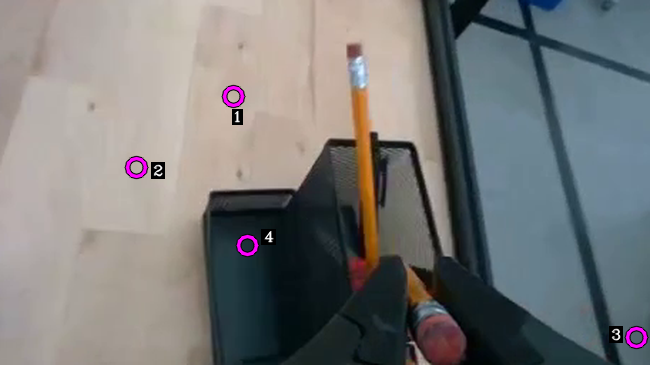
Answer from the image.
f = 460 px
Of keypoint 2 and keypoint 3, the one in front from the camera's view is keypoint 2.
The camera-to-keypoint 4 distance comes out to 299mm.
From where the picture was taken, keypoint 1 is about 349mm away.
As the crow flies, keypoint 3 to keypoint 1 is 1719mm.
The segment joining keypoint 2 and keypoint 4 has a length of 85mm.
